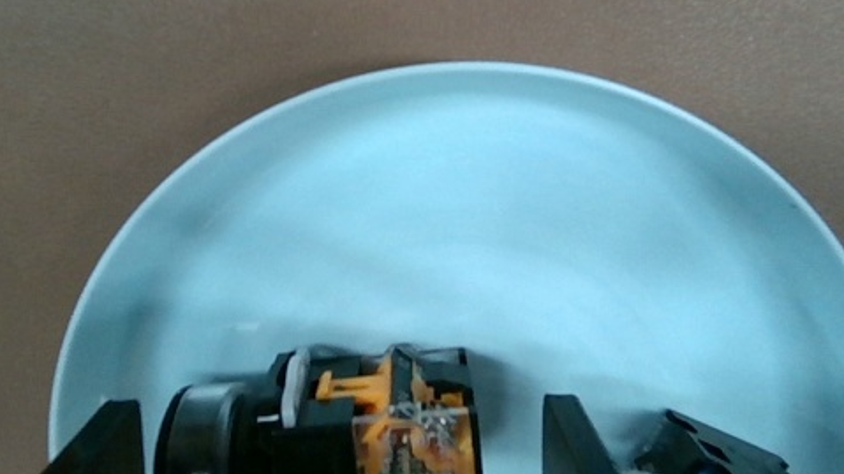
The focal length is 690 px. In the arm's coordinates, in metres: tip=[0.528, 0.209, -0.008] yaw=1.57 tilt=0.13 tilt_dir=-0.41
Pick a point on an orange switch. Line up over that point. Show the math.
Orange switch: at (351, 450)
Where the gripper would land: (346, 412)
Offset right in the picture ≈ 0.005 m
Offset up in the picture ≈ 0.010 m (measured parallel to the ground, though from here the point appears below the landing spot)
Picture right, in the arm's axes = (cos(yaw), sin(yaw)) = (cos(1.57), sin(1.57)) = (0.001, 1.000)
Picture up, in the arm's axes = (-sin(yaw), cos(yaw)) = (-1.000, 0.001)
Move = offset right * picture right + offset up * picture up = 0.005 * (0.001, 1.000) + 0.010 * (-1.000, 0.001) = (-0.010, 0.005) m
Goal = tip + move = (0.528, 0.209) + (-0.010, 0.005) = (0.518, 0.214) m
Distance to move = sqrt((-0.010)^2 + 0.005^2) = 0.011 m
Lined up before moving (within 0.02 m)? 0.011 < 0.02, so yes
